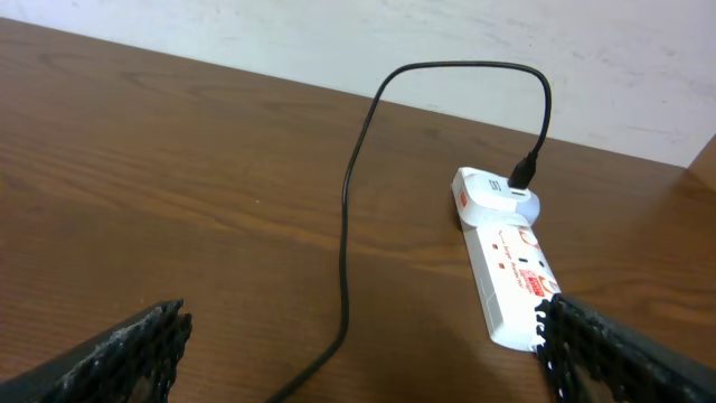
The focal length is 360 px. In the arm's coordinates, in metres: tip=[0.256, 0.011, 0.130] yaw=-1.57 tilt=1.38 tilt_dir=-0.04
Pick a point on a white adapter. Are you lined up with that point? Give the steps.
White adapter: pixel (498, 208)
Spot straight below the gripper: below the image
Gap right in the image ≈ 0.139 m
Gap up in the image ≈ 0.193 m
Image right, in the arm's axes = (cos(yaw), sin(yaw)) = (cos(-1.57), sin(-1.57)) = (0.001, -1.000)
Image up, in the arm's axes = (-sin(yaw), cos(yaw)) = (1.000, 0.001)
Move = gap right × image right + gap up × image up = 0.139 × (0.001, -1.000) + 0.193 × (1.000, 0.001) = (0.193, -0.139) m
Target = tip + move = (0.256, 0.011) + (0.193, -0.139) = (0.449, -0.128) m
Distance to move = √(0.193² + (-0.139)²) = 0.238 m
Lined up (within 0.02 m)? 0.238 ≥ 0.02, so no
